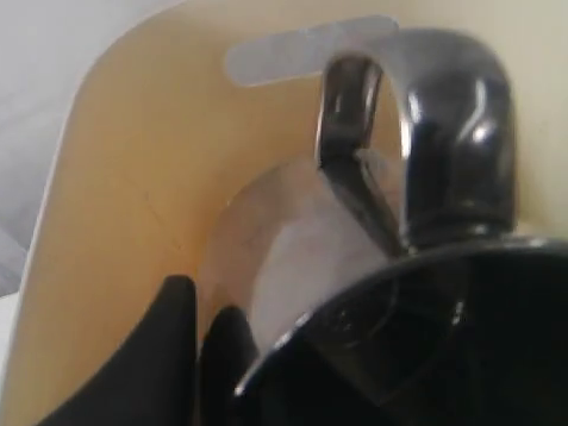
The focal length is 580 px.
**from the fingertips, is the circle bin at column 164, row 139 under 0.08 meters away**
No.

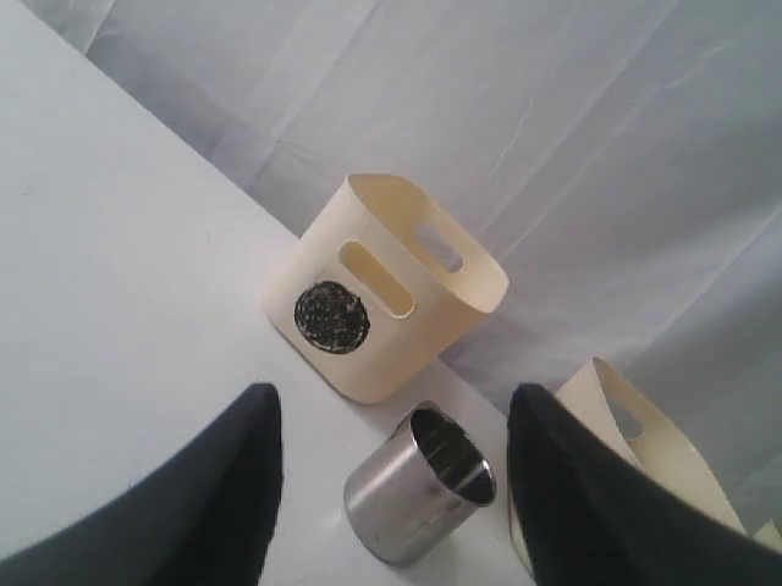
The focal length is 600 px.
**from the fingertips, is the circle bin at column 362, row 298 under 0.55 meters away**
Yes.

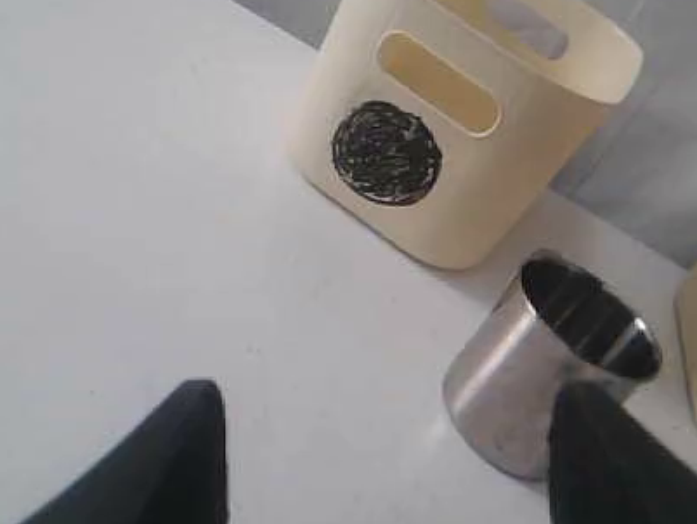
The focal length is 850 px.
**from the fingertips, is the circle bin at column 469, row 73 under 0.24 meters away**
No.

